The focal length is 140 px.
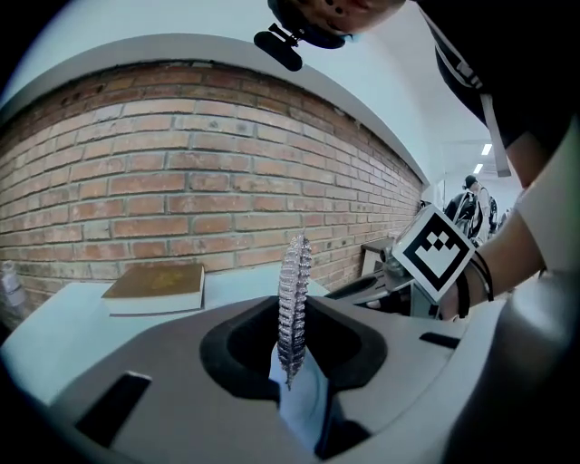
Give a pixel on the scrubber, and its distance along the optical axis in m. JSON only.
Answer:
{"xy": [293, 294], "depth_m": 0.078}

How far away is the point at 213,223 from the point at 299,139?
1.397 ft

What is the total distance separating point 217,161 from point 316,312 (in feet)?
1.388

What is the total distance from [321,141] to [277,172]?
10.26 inches

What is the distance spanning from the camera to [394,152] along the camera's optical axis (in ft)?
2.942

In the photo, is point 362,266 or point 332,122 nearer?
point 332,122

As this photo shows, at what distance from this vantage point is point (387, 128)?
0.559 m

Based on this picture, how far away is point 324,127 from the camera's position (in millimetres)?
511

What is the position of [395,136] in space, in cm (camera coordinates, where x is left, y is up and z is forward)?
(-66.9, 56.9, 61.4)

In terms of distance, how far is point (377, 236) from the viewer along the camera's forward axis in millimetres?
861

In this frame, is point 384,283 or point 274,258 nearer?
point 384,283

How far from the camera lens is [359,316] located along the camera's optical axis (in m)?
0.060

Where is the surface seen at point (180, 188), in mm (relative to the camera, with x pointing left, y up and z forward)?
(286, 110, 308)

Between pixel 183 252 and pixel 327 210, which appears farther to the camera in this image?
pixel 327 210

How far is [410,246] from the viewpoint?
0.099 meters

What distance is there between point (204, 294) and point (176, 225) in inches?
7.93

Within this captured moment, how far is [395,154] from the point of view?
909mm

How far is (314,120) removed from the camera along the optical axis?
48.1cm
